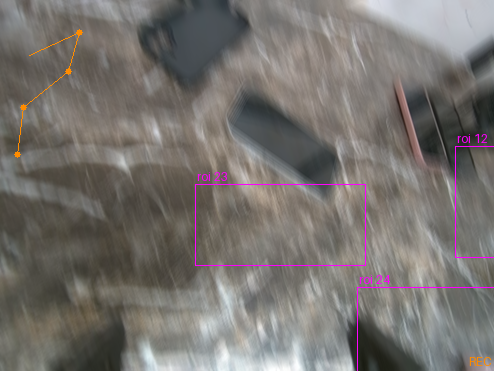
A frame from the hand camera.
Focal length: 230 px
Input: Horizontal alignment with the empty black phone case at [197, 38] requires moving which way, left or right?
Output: left
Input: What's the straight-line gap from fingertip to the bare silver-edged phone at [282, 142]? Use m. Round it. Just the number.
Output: 0.21
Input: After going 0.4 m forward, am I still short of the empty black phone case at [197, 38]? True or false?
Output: false
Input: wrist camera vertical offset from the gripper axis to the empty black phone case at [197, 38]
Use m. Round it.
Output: up 0.13
